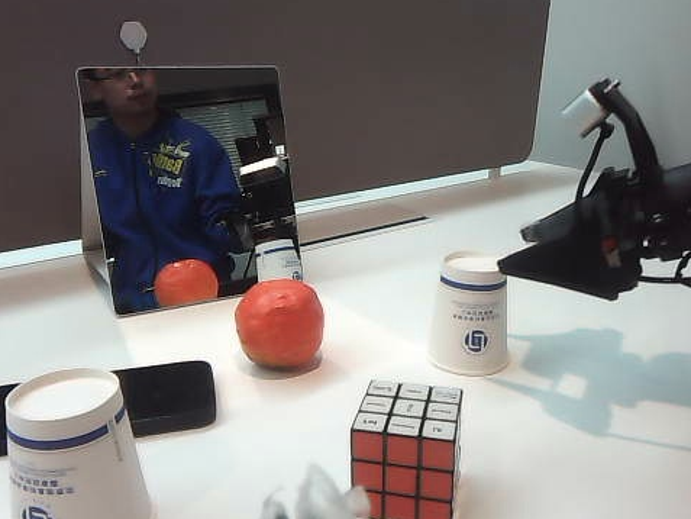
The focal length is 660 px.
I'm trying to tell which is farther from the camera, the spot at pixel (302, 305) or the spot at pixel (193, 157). spot at pixel (193, 157)
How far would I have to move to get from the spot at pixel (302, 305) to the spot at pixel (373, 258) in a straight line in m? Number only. 0.295
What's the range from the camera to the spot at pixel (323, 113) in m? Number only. 0.961
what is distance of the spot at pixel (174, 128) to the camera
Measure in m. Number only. 0.645
